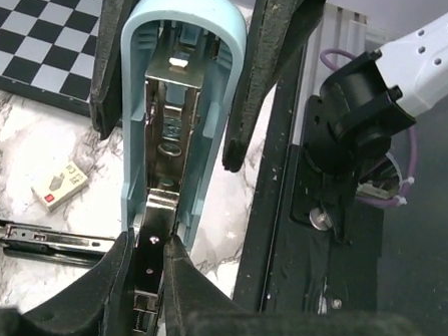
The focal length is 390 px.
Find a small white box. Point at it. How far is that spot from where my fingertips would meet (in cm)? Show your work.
Where the fingertips would meet: at (151, 243), depth ≈ 14.9 cm
Small white box: at (63, 184), depth ≈ 42.3 cm
Ahead = object depth − fingertip depth = 42.3 − 14.9 = 27.4 cm
Right of the fingertips ≈ -10.6 cm
Down from the fingertips ≈ -2.9 cm
Total distance = √(ahead² + right² + down²) = √(27.4² + (-10.6)² + (-2.9)²) = 29.5 cm
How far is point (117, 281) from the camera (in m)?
0.096
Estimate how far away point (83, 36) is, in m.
0.516
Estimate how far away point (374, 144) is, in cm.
38.9
